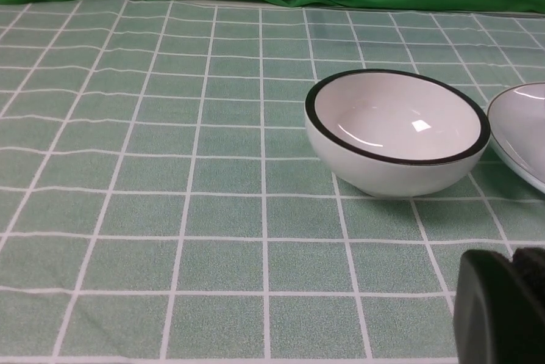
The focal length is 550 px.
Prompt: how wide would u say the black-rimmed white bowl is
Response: About 0.107 m, judging by the image.

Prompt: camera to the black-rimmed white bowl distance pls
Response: I'd say 0.374 m.

